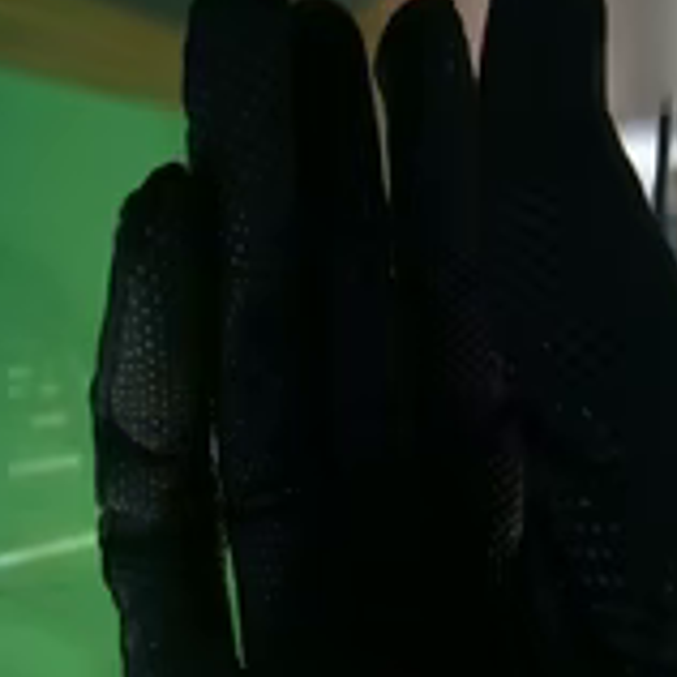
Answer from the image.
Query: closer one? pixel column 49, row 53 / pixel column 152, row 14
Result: Pixel column 152, row 14.
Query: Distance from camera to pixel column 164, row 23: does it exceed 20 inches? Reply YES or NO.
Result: NO.
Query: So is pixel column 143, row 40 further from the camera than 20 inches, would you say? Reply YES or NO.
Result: NO.
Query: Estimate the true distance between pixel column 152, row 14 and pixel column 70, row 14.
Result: 1.8 inches.
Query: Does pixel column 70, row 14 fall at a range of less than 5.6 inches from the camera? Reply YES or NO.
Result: NO.
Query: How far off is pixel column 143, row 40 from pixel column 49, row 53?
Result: 2.8 inches.
